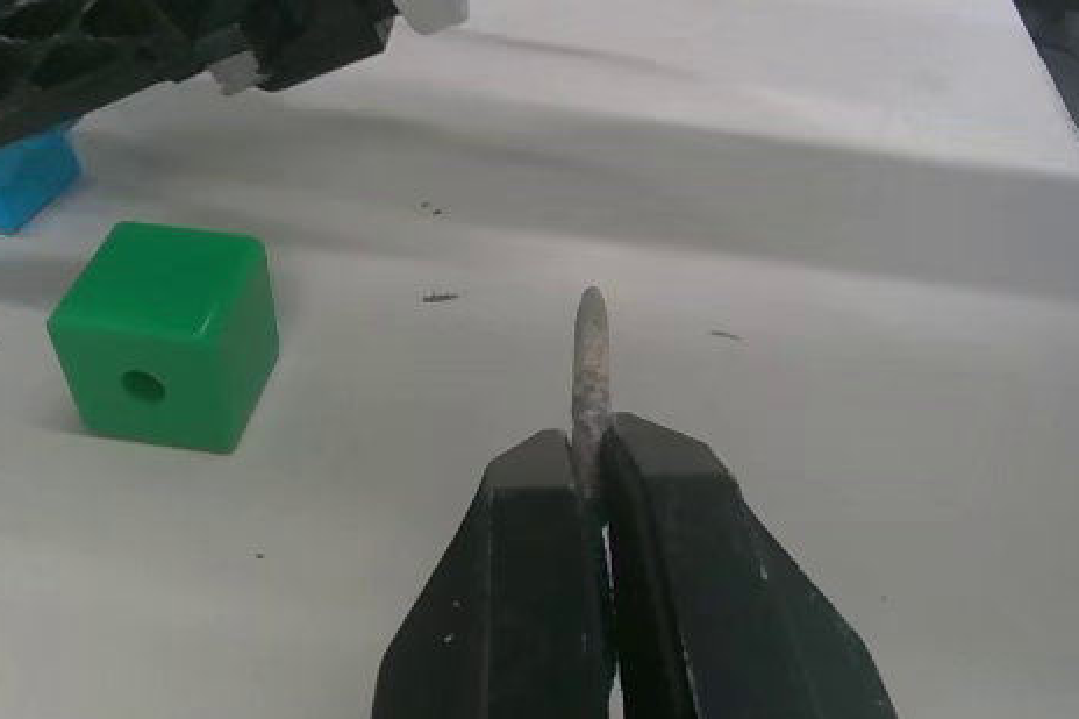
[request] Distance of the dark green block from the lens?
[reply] 0.150 m
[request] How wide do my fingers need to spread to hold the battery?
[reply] I don't see a battery.
